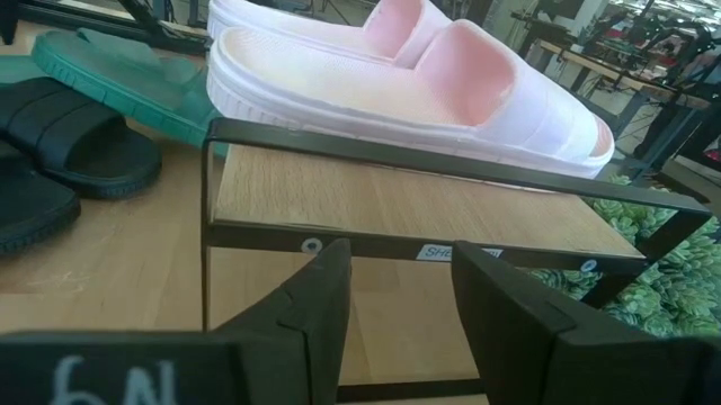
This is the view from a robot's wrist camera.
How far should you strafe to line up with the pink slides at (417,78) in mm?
27 millimeters to the right
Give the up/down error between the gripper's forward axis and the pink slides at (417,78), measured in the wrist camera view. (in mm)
48 millimeters up
